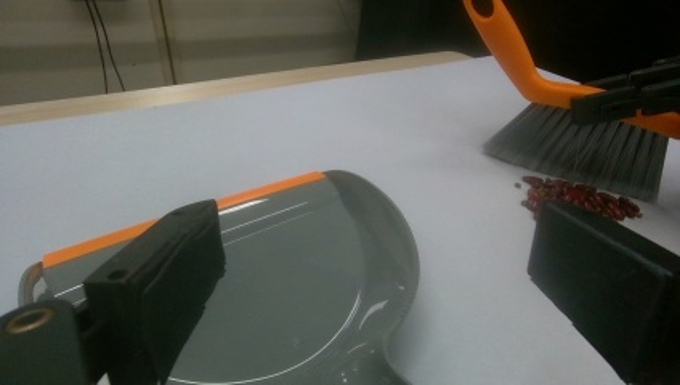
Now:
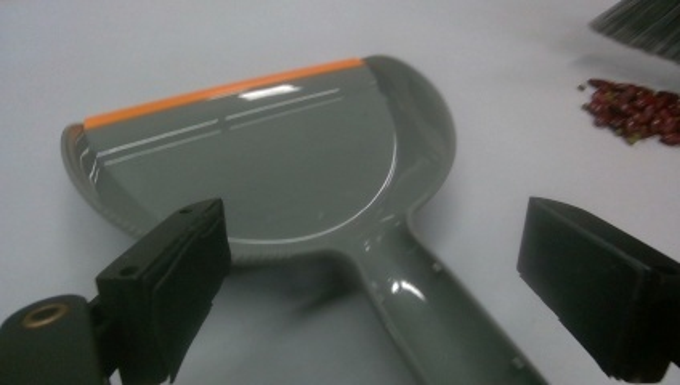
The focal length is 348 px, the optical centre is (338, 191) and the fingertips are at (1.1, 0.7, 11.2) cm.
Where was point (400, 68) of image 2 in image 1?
[356, 180]
